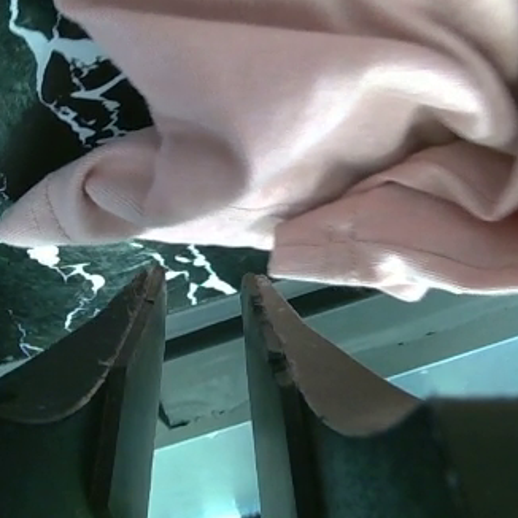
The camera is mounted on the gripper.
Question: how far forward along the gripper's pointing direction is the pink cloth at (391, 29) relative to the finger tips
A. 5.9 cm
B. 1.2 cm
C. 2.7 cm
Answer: C

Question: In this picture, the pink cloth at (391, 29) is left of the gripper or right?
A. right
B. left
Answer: A

